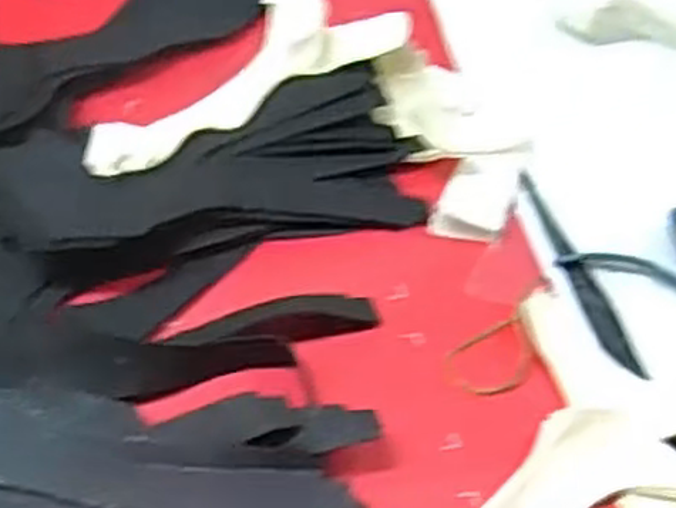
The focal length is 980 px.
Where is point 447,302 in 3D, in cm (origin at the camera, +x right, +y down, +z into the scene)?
(4.5, 2.0, 41.2)

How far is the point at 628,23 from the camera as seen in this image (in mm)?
519

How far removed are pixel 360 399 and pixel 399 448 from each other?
0.082 feet

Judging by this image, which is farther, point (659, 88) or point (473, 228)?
point (659, 88)

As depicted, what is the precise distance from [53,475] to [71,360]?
5.2 cm

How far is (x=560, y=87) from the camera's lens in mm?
494

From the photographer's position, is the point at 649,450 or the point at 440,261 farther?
the point at 440,261

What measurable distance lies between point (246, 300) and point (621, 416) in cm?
15.1

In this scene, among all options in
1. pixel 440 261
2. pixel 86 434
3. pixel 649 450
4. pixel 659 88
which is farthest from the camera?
pixel 659 88

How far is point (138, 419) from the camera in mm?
351

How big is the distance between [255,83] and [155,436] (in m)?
0.179

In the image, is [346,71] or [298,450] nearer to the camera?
[298,450]

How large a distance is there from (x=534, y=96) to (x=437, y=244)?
105 mm

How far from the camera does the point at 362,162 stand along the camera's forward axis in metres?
0.446

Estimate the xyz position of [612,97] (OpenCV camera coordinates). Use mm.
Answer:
(132, -76, 497)

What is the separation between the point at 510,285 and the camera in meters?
0.417

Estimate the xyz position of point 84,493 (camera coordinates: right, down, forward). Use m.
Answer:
(-0.088, 0.083, 0.328)

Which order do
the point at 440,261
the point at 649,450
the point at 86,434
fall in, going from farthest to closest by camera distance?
the point at 440,261 → the point at 649,450 → the point at 86,434

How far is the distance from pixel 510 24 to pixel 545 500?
0.255 m

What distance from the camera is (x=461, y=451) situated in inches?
14.60

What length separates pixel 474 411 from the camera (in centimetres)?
38.2

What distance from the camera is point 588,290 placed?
429mm

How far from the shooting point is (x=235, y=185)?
16.33 inches
